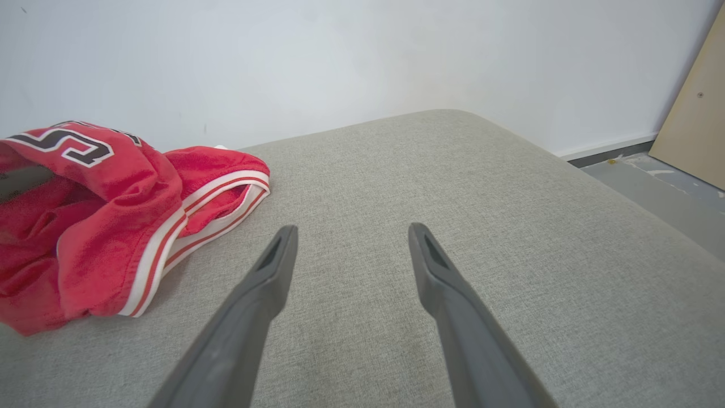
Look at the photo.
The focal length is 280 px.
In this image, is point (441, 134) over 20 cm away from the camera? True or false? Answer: true
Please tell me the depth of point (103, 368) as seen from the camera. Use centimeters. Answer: Estimated at 16.9 cm.
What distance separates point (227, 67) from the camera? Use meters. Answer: I'd say 0.499 m.
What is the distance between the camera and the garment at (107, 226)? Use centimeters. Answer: The garment at (107, 226) sits about 17.4 cm away.
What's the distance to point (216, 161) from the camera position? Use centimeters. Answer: It's roughly 27.5 cm from the lens.
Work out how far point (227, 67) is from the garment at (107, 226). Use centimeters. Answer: Best guess: 44.6 cm.
